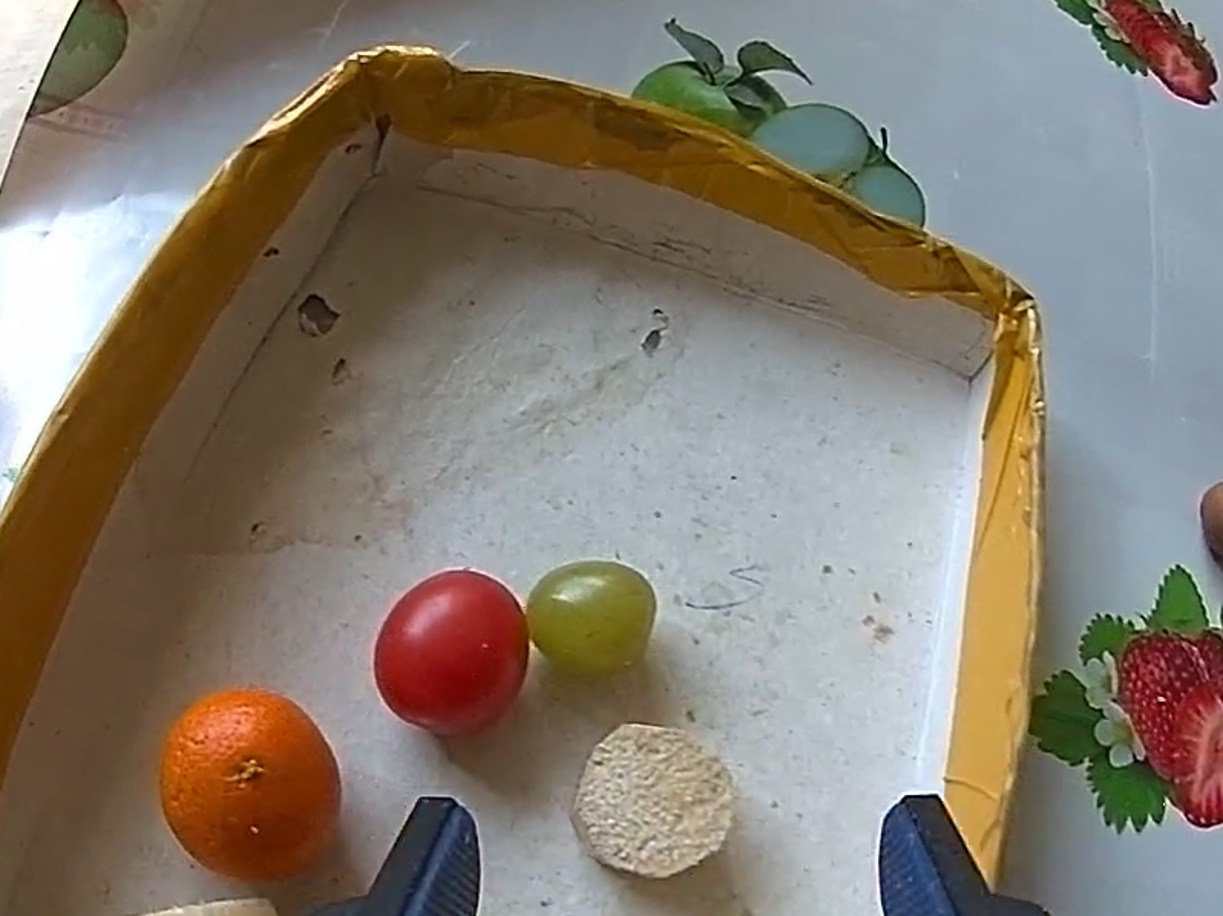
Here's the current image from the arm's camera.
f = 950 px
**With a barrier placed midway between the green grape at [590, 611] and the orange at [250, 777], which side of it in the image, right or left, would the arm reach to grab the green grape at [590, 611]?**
right

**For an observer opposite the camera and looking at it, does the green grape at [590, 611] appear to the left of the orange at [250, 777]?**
yes

